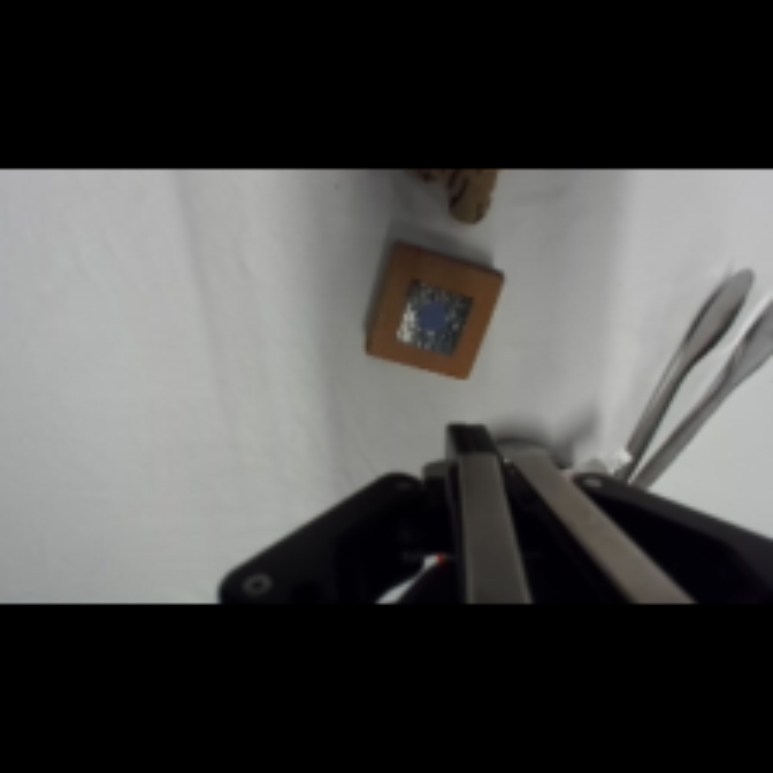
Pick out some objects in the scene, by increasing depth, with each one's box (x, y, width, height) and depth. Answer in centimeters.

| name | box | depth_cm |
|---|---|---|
| brown wooden square frame | [366, 245, 138, 135] | 31.7 |
| metal tongs | [614, 269, 159, 218] | 37.4 |

